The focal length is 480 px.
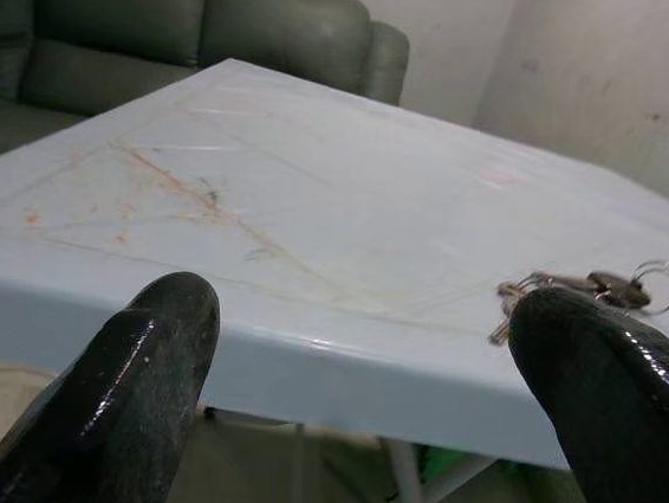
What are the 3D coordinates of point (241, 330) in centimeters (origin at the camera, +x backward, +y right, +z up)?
(-19.3, -3.7, -3.2)

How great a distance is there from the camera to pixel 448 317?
24.2 cm

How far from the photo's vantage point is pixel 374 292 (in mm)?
245

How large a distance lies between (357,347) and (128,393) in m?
0.144

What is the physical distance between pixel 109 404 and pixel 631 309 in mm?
327

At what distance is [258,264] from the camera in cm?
24.1

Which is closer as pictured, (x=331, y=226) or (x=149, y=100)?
(x=331, y=226)

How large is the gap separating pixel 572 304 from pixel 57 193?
0.254m

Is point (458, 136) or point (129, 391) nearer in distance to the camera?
point (129, 391)

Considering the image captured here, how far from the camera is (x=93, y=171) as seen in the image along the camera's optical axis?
0.288 meters

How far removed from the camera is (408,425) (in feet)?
0.686

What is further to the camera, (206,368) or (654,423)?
(206,368)

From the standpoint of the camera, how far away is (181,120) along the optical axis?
442 millimetres

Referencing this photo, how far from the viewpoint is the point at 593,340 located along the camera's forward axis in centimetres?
7.7

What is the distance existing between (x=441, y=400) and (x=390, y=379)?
25 millimetres

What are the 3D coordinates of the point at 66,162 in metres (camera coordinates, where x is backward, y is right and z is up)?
(-0.288, -0.161, 0.053)

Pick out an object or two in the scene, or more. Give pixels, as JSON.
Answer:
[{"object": "keys", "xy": [589, 292]}]

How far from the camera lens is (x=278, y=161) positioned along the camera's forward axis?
405 millimetres
